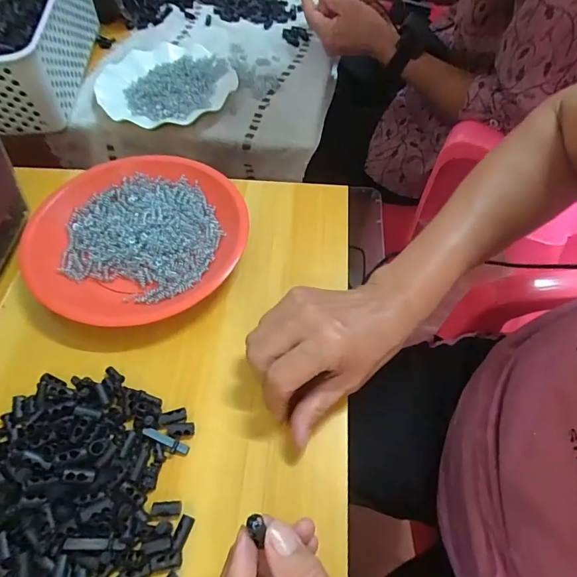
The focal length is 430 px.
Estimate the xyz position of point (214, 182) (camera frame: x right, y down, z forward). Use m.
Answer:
(-0.074, -0.106, 0.430)

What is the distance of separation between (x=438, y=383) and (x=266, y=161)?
0.354 meters

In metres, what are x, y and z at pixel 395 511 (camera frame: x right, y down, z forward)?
(0.111, 0.230, 0.443)

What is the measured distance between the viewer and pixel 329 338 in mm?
284

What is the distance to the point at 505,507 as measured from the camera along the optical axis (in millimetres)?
293

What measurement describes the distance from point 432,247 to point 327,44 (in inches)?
16.47

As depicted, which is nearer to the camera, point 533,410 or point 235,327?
point 533,410

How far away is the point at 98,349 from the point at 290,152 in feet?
1.110

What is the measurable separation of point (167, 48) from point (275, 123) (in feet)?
0.747

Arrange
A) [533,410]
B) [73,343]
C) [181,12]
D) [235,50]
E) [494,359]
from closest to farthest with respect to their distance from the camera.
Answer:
[533,410]
[73,343]
[494,359]
[235,50]
[181,12]

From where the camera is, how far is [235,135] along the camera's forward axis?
0.553 m

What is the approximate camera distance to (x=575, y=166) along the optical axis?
1.039 feet

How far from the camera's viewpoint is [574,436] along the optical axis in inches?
8.88

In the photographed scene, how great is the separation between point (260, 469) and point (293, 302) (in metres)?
0.119

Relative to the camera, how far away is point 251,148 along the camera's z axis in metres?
0.552

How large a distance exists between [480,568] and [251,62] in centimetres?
66.9

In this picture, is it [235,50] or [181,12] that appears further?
[181,12]

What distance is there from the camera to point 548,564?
24.2cm

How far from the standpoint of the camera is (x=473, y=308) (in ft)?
1.498

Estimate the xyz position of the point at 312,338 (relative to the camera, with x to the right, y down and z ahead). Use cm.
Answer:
(1.6, 3.3, 28.3)

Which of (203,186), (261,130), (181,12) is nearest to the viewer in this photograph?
(203,186)

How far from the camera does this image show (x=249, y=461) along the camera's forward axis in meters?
0.302
